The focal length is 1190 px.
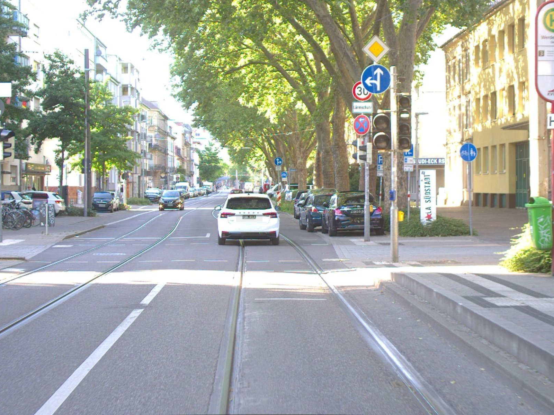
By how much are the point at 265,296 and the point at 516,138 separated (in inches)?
2267

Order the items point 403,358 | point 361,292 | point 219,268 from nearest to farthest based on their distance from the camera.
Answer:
point 403,358, point 361,292, point 219,268

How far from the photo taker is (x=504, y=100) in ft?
251

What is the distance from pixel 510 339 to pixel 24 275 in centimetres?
1298

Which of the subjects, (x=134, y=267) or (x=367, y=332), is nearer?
(x=367, y=332)

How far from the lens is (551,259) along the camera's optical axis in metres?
17.4

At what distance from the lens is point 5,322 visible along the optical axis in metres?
13.9

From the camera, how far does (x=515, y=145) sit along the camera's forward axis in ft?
243

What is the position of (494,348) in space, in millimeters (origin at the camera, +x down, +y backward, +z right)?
(1236, -10496, 1920)

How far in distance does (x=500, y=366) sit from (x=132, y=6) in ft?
113

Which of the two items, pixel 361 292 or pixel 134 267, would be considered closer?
pixel 361 292

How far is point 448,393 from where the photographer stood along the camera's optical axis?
29.5 ft

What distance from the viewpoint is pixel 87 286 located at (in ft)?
62.3

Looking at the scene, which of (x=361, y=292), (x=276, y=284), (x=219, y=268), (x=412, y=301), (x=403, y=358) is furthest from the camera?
(x=219, y=268)

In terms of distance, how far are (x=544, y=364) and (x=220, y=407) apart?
242 cm

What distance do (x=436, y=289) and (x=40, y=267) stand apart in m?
11.4

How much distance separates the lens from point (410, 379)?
9.88m

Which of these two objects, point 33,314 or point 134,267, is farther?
point 134,267

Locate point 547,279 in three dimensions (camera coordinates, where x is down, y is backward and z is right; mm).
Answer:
(978, -16162, 3673)

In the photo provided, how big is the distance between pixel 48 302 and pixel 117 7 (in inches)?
1256

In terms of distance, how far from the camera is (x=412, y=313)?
1445 centimetres

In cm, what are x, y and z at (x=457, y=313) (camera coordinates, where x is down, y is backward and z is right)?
(114, -1281, 194)

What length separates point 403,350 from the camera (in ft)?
37.7
